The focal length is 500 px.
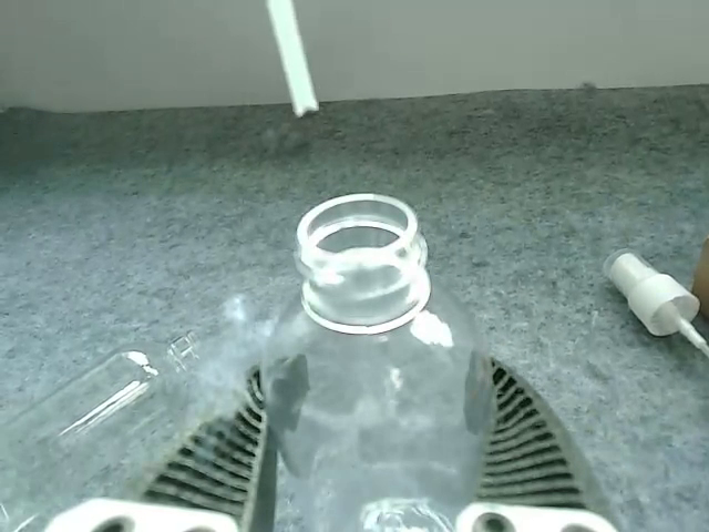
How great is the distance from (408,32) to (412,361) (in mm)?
385

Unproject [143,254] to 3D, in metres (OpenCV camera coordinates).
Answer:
(-0.159, -0.009, 0.356)

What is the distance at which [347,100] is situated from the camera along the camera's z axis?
0.477 meters

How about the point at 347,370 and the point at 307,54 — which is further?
the point at 307,54

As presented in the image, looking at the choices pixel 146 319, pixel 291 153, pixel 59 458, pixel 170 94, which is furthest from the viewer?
pixel 170 94

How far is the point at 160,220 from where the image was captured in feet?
1.266

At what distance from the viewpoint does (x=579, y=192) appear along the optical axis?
1.011 feet

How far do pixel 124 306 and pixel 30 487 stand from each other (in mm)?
115

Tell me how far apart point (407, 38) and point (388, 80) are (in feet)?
0.138

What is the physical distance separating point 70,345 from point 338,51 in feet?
1.050

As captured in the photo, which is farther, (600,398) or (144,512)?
(600,398)

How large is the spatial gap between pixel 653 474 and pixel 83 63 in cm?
63.3

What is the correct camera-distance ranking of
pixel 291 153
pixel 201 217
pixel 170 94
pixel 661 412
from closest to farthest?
pixel 661 412
pixel 201 217
pixel 291 153
pixel 170 94

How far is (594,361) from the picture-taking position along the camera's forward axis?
221 mm

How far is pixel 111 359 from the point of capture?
283 mm

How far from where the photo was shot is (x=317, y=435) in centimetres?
10.3

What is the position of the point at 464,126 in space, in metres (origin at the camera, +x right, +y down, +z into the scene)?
(0.076, -0.110, 0.392)

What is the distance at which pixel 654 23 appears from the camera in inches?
14.10

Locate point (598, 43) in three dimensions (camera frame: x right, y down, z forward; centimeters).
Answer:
(17.5, -16.8, 37.9)

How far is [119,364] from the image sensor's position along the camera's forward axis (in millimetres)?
279

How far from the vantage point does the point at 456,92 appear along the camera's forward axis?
0.441 meters

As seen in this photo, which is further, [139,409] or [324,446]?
[139,409]

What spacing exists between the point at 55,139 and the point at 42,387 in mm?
394
